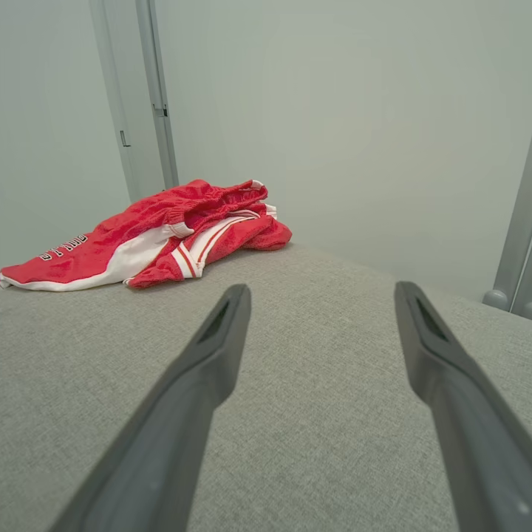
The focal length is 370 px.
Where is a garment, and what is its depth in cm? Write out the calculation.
Location: (199, 220)
Edges: (26, 288), (264, 204)
Size in the image = √((264 − 26)² + (288 − 204)²) = 252 px
Real size ≈ 29.8 cm
Depth = focal length × real size ÷ size in the image = 370 × 29.8 ÷ 252 = 43.8 cm
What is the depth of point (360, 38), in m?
0.639
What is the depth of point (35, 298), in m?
0.365
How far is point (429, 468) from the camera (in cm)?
19.1
